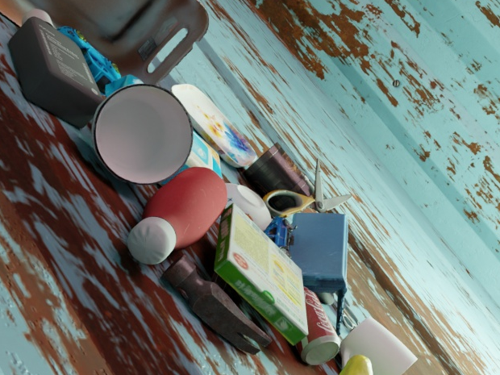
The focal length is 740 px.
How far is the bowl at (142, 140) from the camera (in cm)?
85.8
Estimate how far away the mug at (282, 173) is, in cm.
132.3
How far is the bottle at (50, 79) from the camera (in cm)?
88.8
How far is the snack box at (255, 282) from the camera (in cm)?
88.7
